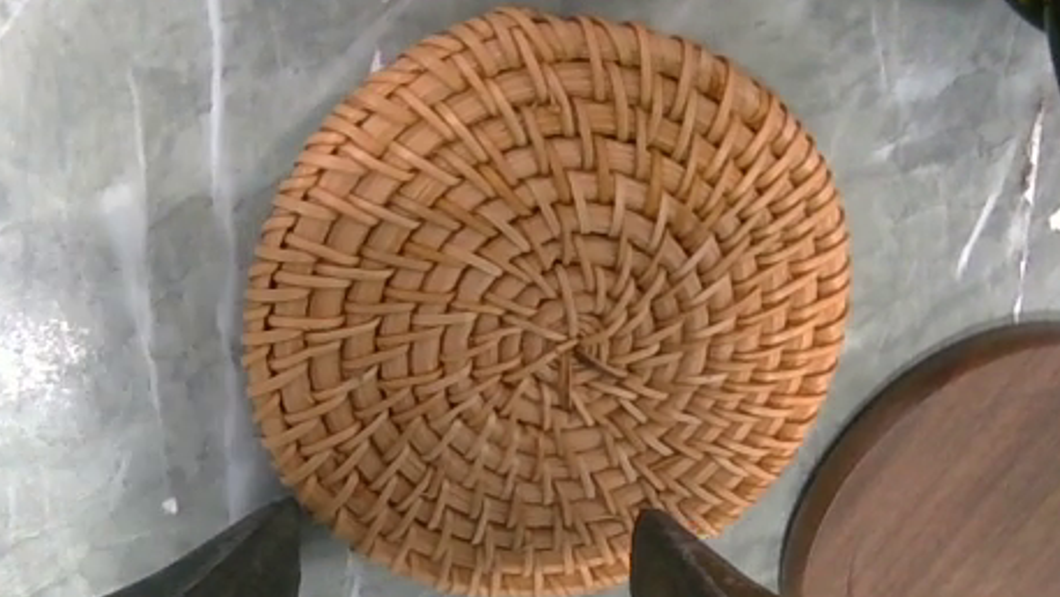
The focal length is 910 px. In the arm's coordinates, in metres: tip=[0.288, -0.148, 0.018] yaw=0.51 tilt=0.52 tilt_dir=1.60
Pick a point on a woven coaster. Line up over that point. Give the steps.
Woven coaster: pixel (551, 276)
Where the gripper would land: (462, 520)
Offset right in the image ≈ 0.014 m
Offset up in the image ≈ 0.041 m
Image right, in the arm's axes = (cos(yaw), sin(yaw)) = (cos(0.51), sin(0.51)) = (0.873, 0.488)
Image up, in the arm's axes = (-sin(yaw), cos(yaw)) = (-0.488, 0.873)
Move = offset right × image right + offset up × image up = 0.014 × (0.873, 0.488) + 0.041 × (-0.488, 0.873) = (-0.008, 0.043) m
New position = tip + move = (0.288, -0.148) + (-0.008, 0.043) = (0.280, -0.105) m
Distance to move = √((-0.008)² + 0.043²) = 0.044 m
Already lined up (within 0.02 m)? 0.044 ≥ 0.02, so no
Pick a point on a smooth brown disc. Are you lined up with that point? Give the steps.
Smooth brown disc: pixel (989, 507)
Where the gripper would land: (462, 520)
Offset right in the image ≈ 0.110 m
Offset up in the image ≈ -0.013 m
Image right, in the arm's axes = (cos(yaw), sin(yaw)) = (cos(0.51), sin(0.51)) = (0.873, 0.488)
Image up, in the arm's axes = (-sin(yaw), cos(yaw)) = (-0.488, 0.873)
Move = offset right × image right + offset up × image up = 0.110 × (0.873, 0.488) + (-0.013) × (-0.488, 0.873) = (0.102, 0.042) m
New position = tip + move = (0.288, -0.148) + (0.102, 0.042) = (0.390, -0.106) m
Distance to move = √(0.102² + 0.042²) = 0.110 m
Lined up (within 0.02 m)? 0.110 ≥ 0.02, so no
